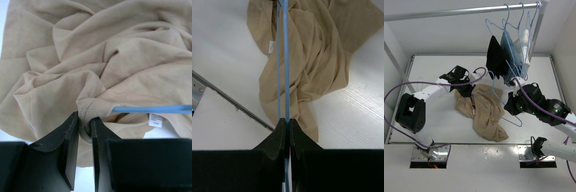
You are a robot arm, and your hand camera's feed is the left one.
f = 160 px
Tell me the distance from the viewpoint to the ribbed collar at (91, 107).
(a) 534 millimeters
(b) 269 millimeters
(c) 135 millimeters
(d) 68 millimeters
c
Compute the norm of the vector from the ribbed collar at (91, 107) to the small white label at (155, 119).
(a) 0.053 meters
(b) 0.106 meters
b
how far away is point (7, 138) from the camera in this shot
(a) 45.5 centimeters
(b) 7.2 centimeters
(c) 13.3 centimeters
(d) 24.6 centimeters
d
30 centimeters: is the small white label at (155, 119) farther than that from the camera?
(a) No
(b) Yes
a
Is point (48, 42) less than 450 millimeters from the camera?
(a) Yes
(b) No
a
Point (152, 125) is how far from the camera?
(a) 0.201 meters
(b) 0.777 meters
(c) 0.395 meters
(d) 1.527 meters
a
